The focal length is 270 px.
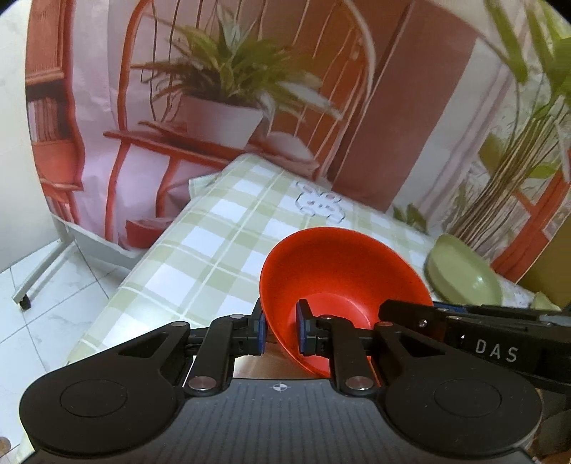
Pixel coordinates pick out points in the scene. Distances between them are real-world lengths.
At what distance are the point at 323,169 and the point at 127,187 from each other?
1.293 feet

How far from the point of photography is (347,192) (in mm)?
471

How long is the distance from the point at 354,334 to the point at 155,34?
1.519 feet

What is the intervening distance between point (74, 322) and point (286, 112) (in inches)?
30.60

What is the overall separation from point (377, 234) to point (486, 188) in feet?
0.80

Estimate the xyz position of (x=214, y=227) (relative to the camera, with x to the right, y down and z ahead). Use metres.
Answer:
(-0.072, -0.015, 0.289)

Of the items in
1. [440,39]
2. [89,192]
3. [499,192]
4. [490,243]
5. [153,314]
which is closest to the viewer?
[153,314]

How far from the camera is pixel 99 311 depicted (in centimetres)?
63.8

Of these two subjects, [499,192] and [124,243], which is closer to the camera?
[499,192]

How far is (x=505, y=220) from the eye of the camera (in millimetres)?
383

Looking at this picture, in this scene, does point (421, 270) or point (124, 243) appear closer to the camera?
point (421, 270)

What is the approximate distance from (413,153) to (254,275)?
32.3 centimetres

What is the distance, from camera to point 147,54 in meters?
0.32

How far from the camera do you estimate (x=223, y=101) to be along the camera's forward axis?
0.38m

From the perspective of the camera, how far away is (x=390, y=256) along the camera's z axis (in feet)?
0.60

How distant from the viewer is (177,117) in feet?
1.35

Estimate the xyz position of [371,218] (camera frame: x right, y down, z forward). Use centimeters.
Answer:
(14.1, -3.5, 39.9)

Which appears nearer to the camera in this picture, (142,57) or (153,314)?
(153,314)

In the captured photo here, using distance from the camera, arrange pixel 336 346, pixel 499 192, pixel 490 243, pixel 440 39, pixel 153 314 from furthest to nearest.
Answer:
pixel 490 243 > pixel 499 192 > pixel 440 39 > pixel 153 314 > pixel 336 346

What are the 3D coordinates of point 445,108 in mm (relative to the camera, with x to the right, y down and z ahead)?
(247, -198, 308)

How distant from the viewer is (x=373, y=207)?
478 mm

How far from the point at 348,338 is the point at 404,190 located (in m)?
0.42

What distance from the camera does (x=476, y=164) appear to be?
348mm
